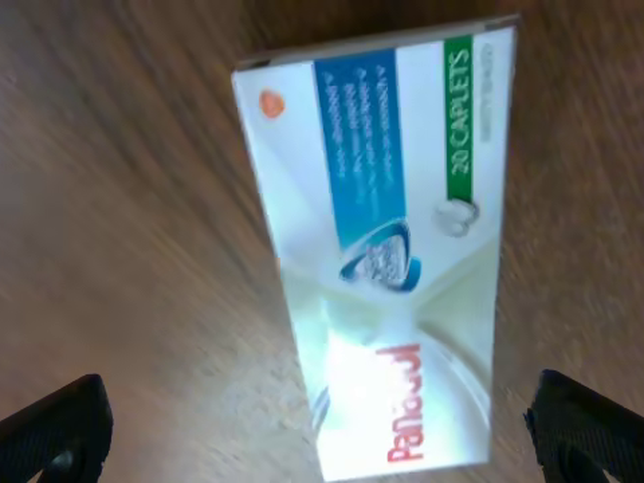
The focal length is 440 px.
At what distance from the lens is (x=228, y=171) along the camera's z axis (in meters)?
0.12

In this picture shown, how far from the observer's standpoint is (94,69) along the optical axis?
0.10 m

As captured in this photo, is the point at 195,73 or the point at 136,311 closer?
the point at 195,73

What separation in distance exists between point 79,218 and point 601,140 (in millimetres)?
143

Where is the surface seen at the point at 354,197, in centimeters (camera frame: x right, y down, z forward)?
(0.7, -0.9, 8.9)

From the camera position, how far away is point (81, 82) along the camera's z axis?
10.3cm

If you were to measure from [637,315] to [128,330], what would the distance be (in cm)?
16.7

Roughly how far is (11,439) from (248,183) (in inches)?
2.90

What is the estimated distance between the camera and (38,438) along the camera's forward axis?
72mm

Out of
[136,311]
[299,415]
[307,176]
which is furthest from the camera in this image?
[299,415]

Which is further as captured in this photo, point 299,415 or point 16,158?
point 299,415

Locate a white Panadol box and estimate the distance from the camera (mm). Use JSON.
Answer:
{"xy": [379, 255], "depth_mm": 96}

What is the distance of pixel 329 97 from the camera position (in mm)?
80

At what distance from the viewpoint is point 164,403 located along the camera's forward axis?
0.492 feet

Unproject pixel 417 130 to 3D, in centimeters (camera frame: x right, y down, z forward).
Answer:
(1.8, -2.1, 8.4)

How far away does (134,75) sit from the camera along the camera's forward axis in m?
0.10

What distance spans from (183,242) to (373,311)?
58 mm

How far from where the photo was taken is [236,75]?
0.260 feet
